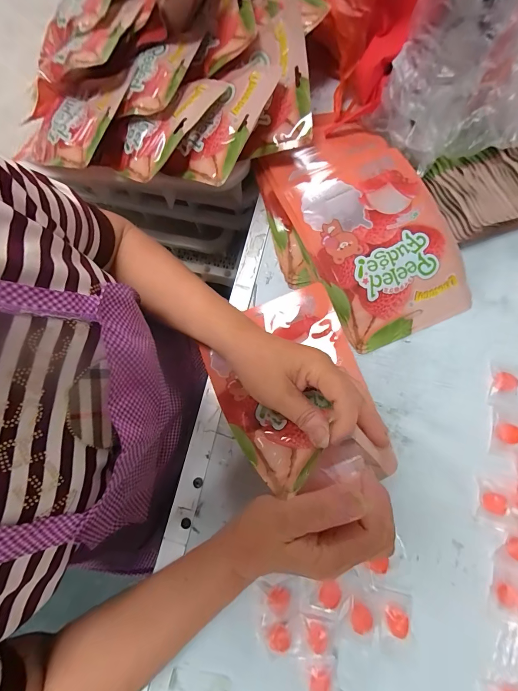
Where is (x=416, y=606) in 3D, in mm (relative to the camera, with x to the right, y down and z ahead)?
(150, 248, 302)

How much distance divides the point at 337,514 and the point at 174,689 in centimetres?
25.6

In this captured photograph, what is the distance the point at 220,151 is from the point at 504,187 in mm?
335

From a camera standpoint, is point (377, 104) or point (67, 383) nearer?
point (67, 383)

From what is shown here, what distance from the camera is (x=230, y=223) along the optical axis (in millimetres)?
552

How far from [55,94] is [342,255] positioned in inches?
17.52

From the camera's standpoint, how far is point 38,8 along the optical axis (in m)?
0.530

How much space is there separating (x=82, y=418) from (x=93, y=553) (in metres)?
0.213

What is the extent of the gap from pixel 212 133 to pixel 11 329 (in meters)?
0.312

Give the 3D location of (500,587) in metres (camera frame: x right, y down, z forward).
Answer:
(0.229, 0.229, 0.300)

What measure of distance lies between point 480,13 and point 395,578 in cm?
54.9

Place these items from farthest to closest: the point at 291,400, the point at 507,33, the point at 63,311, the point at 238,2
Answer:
the point at 238,2
the point at 507,33
the point at 291,400
the point at 63,311

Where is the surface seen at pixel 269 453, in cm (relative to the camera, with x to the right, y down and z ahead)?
(0.8, 8.6, 25.2)

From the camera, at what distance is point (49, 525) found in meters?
0.200

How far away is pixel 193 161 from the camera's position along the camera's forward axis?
1.215ft

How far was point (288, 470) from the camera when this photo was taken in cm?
24.2

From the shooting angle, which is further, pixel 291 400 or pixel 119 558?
pixel 119 558

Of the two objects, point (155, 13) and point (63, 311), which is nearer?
point (63, 311)

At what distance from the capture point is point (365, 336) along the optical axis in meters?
0.370

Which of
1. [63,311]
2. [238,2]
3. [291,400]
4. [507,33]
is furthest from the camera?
[238,2]

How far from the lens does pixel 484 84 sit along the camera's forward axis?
0.335 m

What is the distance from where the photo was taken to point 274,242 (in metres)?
0.404

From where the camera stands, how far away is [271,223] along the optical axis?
0.411 meters
